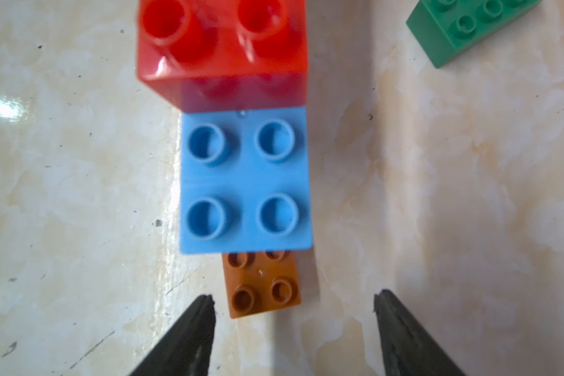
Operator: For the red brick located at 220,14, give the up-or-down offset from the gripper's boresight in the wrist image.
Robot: Up 0.089 m.
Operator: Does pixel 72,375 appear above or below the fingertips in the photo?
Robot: Below.
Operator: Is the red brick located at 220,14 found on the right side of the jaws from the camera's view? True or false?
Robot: False.
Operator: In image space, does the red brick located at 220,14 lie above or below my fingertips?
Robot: Above.
